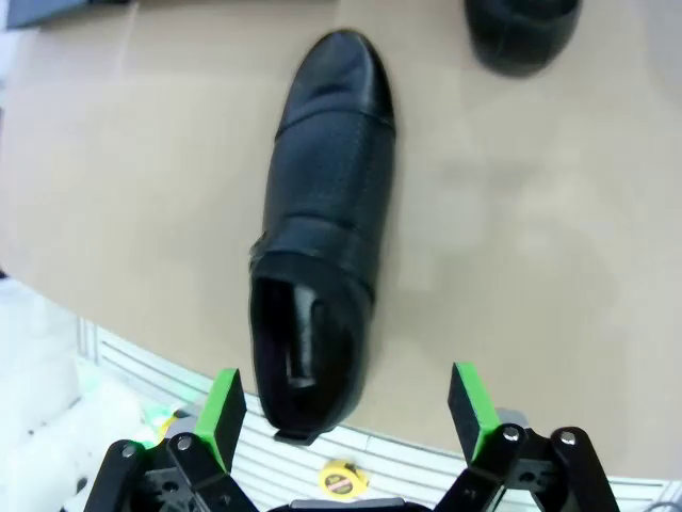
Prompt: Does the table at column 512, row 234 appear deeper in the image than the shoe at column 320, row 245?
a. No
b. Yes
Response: b

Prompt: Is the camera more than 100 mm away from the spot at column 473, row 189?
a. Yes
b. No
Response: a

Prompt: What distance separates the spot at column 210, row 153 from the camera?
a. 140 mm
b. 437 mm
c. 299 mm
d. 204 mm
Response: c

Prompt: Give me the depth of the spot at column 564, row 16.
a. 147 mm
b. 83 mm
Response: a

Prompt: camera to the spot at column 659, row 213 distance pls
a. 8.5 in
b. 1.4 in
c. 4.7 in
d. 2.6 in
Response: a

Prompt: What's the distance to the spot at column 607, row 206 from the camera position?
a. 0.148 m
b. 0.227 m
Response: b

